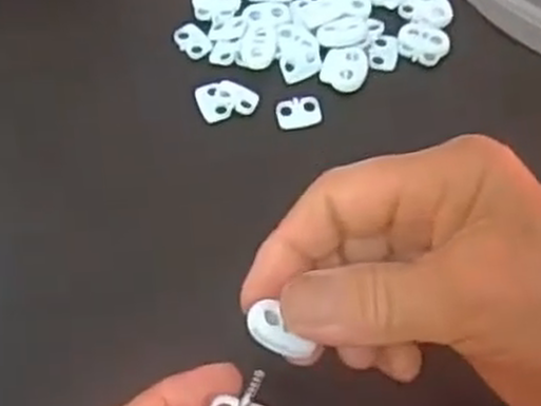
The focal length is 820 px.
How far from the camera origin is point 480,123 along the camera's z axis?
0.357 meters

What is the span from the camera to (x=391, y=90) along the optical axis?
359mm

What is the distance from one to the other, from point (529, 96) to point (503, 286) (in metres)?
0.168

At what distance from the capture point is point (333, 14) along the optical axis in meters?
0.368

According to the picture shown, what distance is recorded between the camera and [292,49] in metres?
0.358

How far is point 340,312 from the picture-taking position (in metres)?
0.241

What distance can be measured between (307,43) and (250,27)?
1.06 inches

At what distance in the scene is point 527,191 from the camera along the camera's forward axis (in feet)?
0.759

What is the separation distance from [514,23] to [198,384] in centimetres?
22.6

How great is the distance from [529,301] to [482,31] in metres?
0.186

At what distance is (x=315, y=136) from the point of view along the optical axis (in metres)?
0.349

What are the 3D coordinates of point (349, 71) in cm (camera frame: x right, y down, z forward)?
(3.4, -5.7, 35.5)

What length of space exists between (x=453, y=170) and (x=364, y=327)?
51mm

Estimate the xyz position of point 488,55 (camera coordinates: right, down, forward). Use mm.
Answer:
(95, -65, 362)

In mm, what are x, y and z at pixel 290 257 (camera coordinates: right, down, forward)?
(6, 17, 251)

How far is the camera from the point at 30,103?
350mm

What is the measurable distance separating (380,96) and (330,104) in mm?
22

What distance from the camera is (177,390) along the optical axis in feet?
0.772

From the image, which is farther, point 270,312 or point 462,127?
point 462,127

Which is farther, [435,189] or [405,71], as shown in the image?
[405,71]
